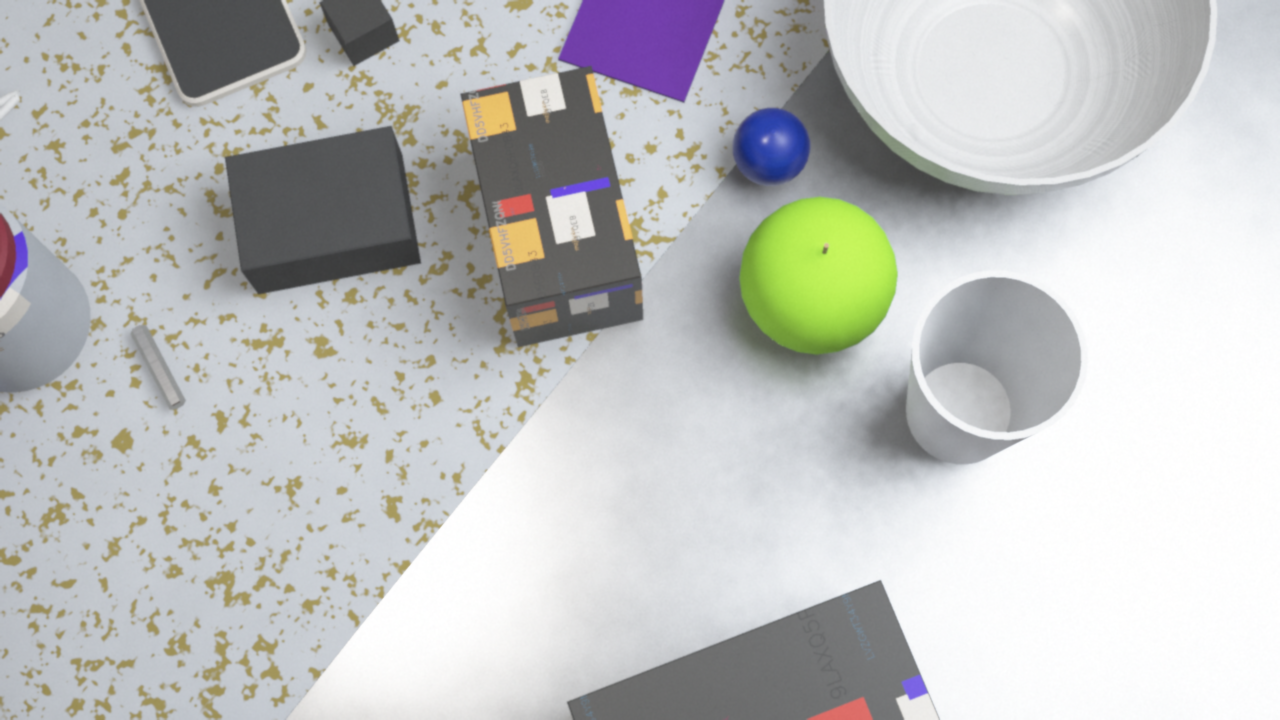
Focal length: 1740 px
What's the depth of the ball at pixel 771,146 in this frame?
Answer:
881 mm
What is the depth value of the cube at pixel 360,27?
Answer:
913 mm
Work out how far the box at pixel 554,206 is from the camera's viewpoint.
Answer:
839 mm
